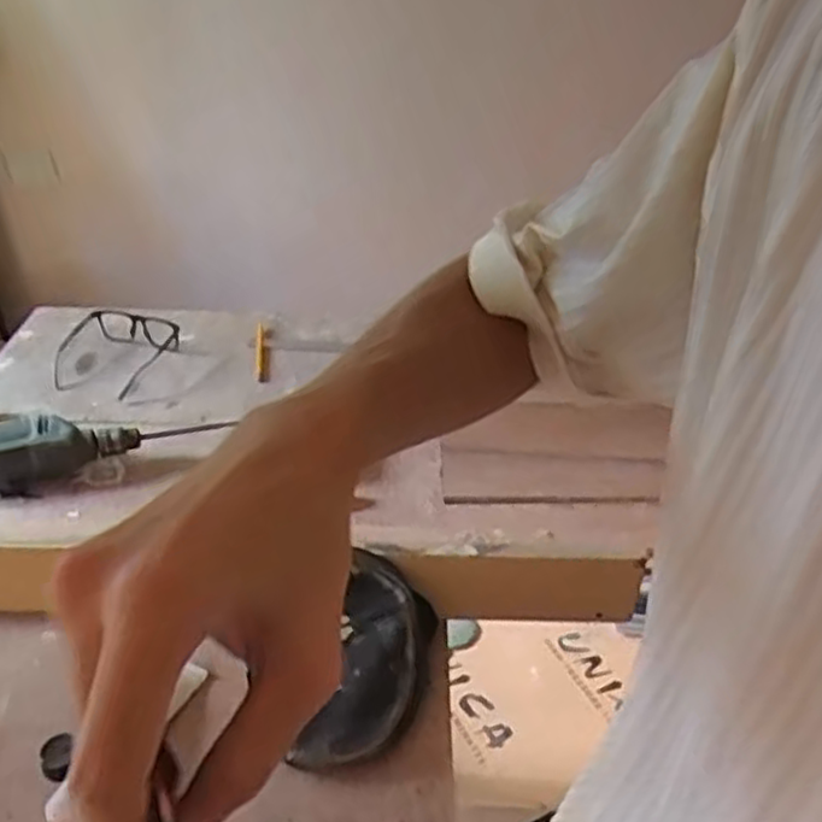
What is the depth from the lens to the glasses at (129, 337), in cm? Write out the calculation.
Opposite edges: (56, 351), (178, 351)
Physical size parallel to the image plane ≈ 16.6 cm
Apparent size = 178 − 56 = 122 px
Focal length ≈ 820 px
Distance = focal length × physical size ÷ apparent size = 820 × 16.6 ÷ 122 = 111.6 cm
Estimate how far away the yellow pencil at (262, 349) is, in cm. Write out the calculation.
Opposite edges: (261, 323), (261, 383)
Physical size parallel to the image plane ≈ 8.3 cm
Apparent size = 383 − 323 = 60 px
Distance = focal length × physical size ÷ apparent size = 820 × 8.3 ÷ 60 = 113.4 cm
